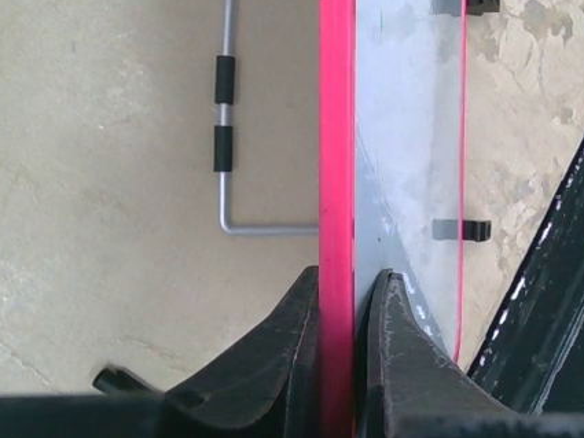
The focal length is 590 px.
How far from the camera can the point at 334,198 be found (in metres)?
0.11

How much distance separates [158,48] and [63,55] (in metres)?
0.05

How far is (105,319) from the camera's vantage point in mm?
335

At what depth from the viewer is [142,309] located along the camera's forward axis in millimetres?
340

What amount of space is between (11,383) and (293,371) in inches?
11.11

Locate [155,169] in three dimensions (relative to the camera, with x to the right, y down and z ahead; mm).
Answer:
(-72, -27, 334)

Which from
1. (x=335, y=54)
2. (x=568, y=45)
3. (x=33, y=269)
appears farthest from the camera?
(x=568, y=45)

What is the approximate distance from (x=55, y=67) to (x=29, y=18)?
2.6cm

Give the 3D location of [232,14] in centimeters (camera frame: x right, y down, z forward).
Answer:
(-3.3, -11.6, 33.6)

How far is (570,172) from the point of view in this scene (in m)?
0.42

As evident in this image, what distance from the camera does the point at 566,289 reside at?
1.382 feet

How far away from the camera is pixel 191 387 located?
0.08 m

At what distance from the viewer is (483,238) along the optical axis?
1.276 ft

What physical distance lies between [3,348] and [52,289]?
0.04 metres

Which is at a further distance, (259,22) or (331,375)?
(259,22)

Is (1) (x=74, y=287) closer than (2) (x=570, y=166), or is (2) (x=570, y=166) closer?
(1) (x=74, y=287)

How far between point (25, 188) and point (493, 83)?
0.29m

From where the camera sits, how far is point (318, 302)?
0.381 feet

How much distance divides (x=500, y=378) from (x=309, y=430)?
35.2 cm

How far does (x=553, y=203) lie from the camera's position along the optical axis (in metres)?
0.41

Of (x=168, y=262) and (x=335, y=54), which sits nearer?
(x=335, y=54)

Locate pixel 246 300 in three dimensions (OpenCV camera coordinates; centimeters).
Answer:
(-2.5, 4.7, 35.6)

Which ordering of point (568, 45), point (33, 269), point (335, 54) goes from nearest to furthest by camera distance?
point (335, 54)
point (33, 269)
point (568, 45)
